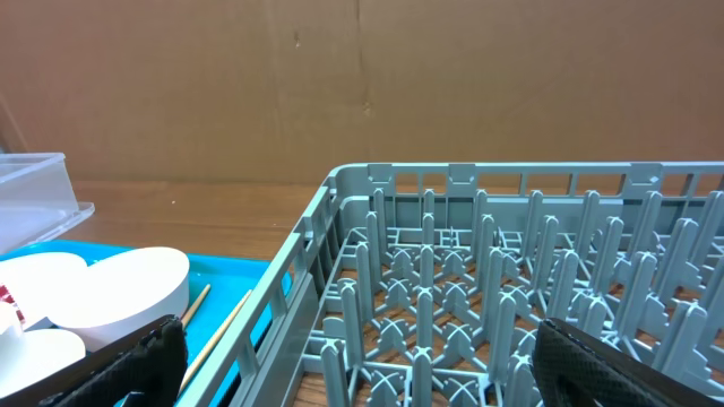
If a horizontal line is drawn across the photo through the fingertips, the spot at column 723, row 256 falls above it.
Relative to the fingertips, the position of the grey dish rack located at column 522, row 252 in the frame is higher.
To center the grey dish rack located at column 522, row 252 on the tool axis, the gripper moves 17.9 centimeters right and 14.8 centimeters down.
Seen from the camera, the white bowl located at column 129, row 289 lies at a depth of 34.4 centimeters.
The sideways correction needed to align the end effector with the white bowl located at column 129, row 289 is 21.8 centimeters left.
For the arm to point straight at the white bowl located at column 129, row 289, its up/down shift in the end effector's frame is 14.7 centimeters down.
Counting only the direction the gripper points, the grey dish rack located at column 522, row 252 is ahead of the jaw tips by 27.4 centimeters.
